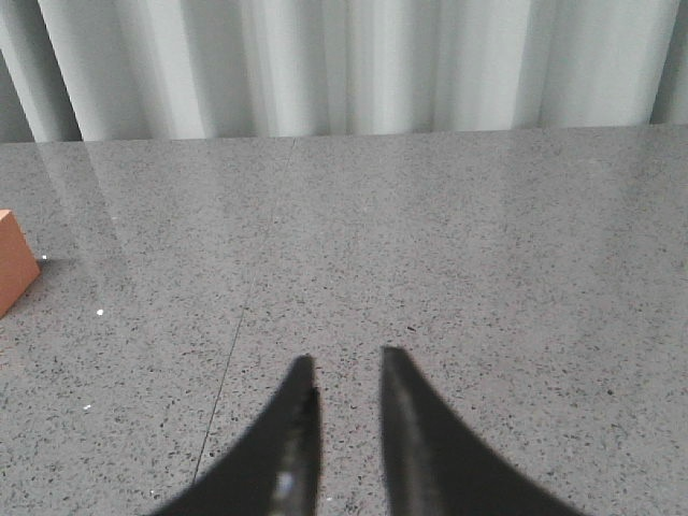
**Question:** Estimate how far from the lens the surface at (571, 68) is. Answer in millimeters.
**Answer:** The depth is 642 mm.

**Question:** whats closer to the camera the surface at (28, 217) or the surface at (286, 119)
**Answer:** I'd say the surface at (28, 217).

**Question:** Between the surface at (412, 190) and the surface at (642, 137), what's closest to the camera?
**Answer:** The nearer one is the surface at (412, 190).

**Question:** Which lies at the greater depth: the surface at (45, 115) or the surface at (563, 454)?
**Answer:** The surface at (45, 115) is deeper.

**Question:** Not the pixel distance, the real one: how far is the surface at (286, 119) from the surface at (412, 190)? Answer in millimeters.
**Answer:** Looks like 221 mm.

